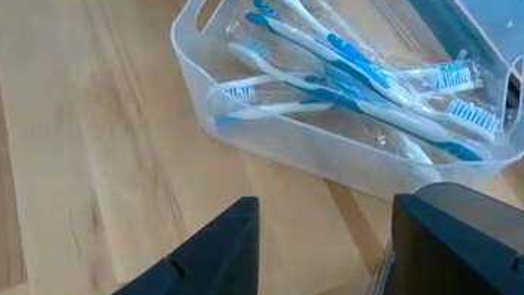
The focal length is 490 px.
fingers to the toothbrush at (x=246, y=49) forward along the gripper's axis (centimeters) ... 23.3
